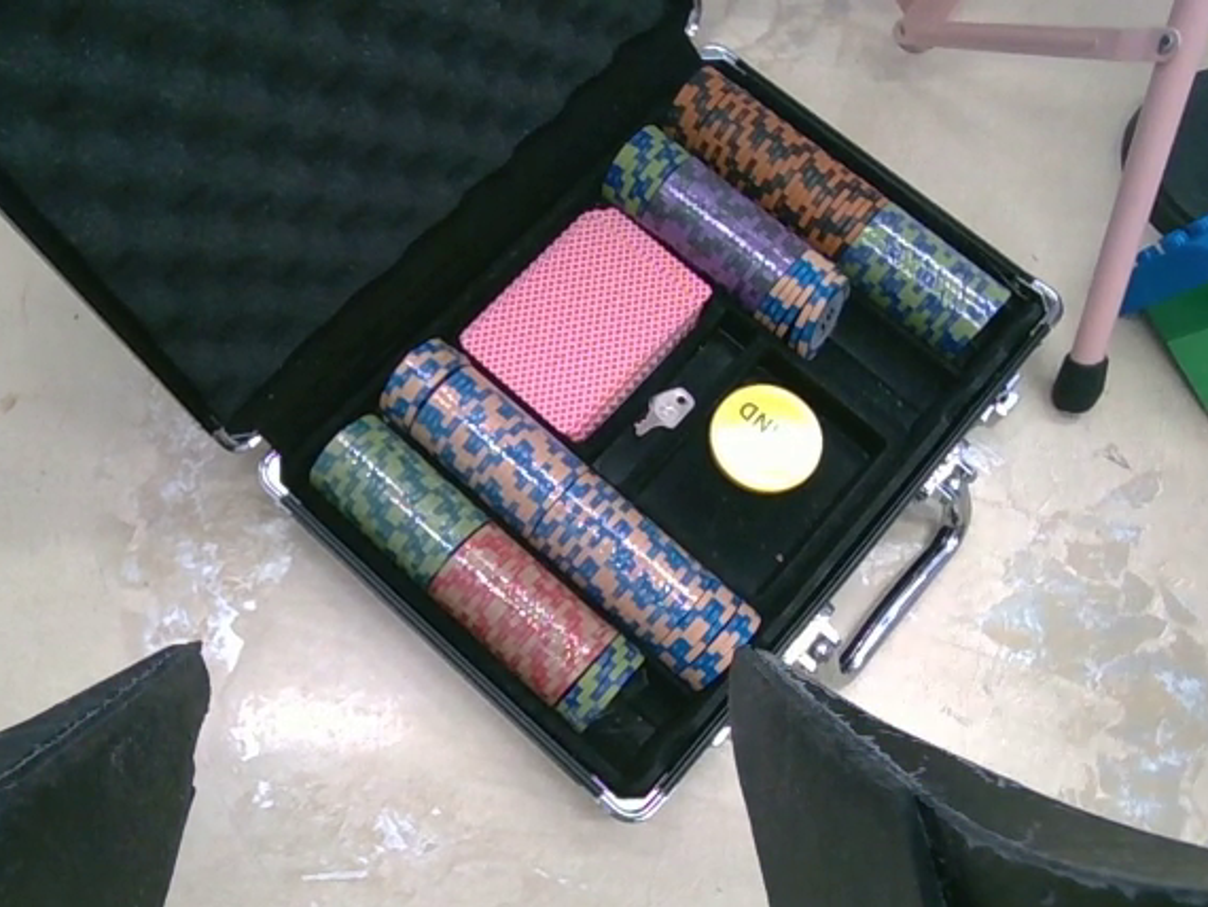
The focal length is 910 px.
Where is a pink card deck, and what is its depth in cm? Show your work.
Pixel: (598, 321)
Opposite edges: (531, 262), (645, 376)
Span in pixels = √((645 − 531)² + (376 − 262)²) = 161 px
Physical span ≈ 7.2 cm
Distance = focal length × physical span ÷ span in pixels = 910 × 7.2 ÷ 161 = 40.7 cm
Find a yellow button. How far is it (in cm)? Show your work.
Pixel: (764, 439)
Opposite edges: (708, 439), (823, 439)
Span in pixels = 823 − 708 = 115 px
Physical span ≈ 5.1 cm
Distance = focal length × physical span ÷ span in pixels = 910 × 5.1 ÷ 115 = 40.4 cm
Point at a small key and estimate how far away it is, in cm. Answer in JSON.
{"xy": [664, 407], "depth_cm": 40.9}
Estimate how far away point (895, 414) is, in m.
0.413
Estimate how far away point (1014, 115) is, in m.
0.467
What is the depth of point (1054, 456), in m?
0.418
